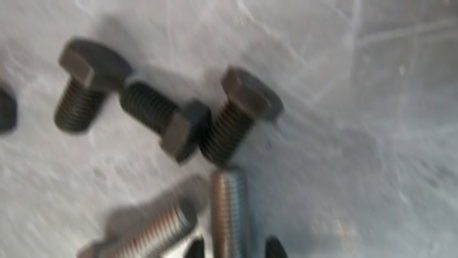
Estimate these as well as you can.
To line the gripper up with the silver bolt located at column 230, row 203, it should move 0.1 centimeters left and 2.1 centimeters up.
